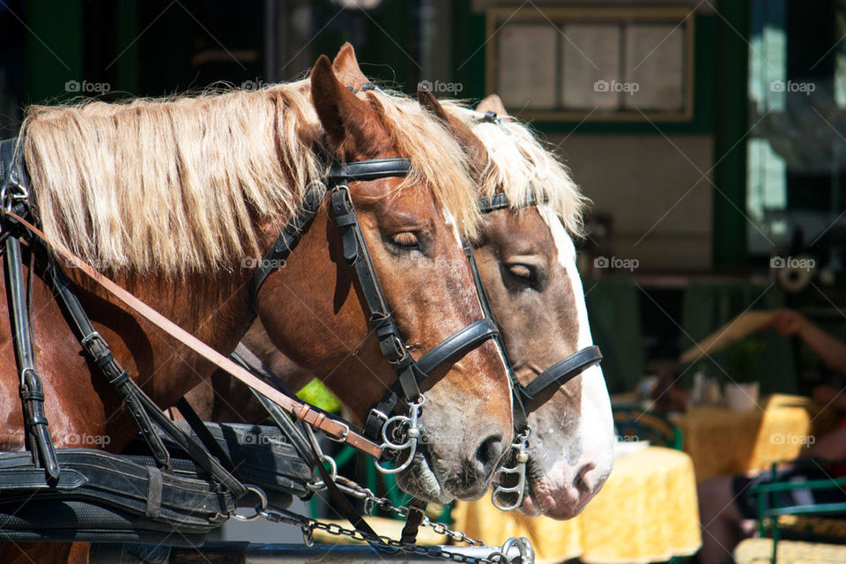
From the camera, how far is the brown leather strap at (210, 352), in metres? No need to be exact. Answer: 1.8m
